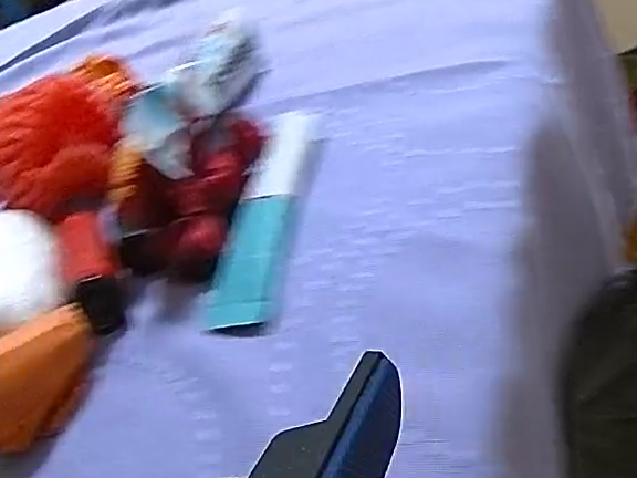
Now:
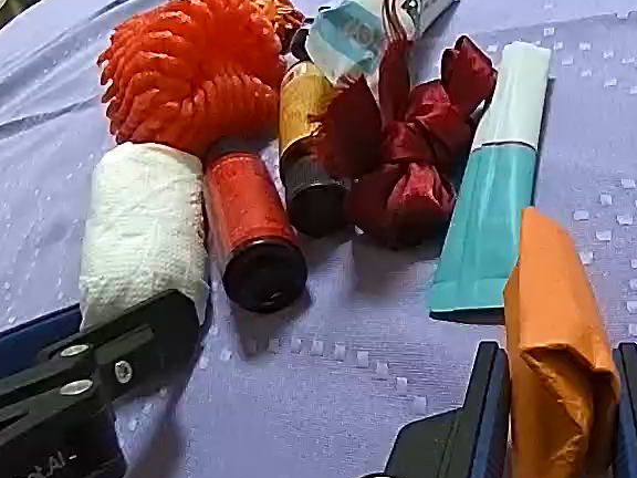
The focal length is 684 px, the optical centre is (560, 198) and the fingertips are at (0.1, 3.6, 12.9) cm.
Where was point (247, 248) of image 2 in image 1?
[81, 284]
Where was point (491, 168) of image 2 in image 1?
[252, 217]
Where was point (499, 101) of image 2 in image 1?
[267, 162]
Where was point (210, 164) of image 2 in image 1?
[61, 219]
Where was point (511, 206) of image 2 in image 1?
[263, 245]
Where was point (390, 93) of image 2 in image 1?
[193, 157]
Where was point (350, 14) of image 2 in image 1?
[165, 93]
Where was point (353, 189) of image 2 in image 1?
[156, 237]
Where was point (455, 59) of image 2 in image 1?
[235, 129]
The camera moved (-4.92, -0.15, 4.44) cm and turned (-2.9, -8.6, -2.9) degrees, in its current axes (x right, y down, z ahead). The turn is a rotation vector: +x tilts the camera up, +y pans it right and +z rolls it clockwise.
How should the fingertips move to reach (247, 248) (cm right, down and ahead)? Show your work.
In image 1: (81, 284)
Lens distortion: too large to triangulate
Depth by eye ≈ 15.7 cm
Right of the camera ≈ -7.8 cm
Down from the camera ≈ 1.2 cm
From the fingertips = (right, down, depth) − fingertips = (-7.8, 1.2, 15.7) − (0.1, 3.6, 12.9) = (-7.9, -2.4, 2.8) cm
Between the fingers? no
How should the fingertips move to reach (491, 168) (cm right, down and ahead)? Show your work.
In image 1: (252, 217)
Lens distortion: too large to triangulate
Depth by eye ≈ 17.7 cm
Right of the camera = (x − centre x) × depth ÷ focal length = (491 − 560) × 17.7 ÷ 684 = -1.8 cm
Down from the camera = (y − centre y) × depth ÷ focal length = (168 − 198) × 17.7 ÷ 684 = -0.8 cm
From the fingertips = (right, down, depth) − fingertips = (-1.8, -0.8, 17.7) − (0.1, 3.6, 12.9) = (-1.9, -4.4, 4.8) cm
Between the fingers? no
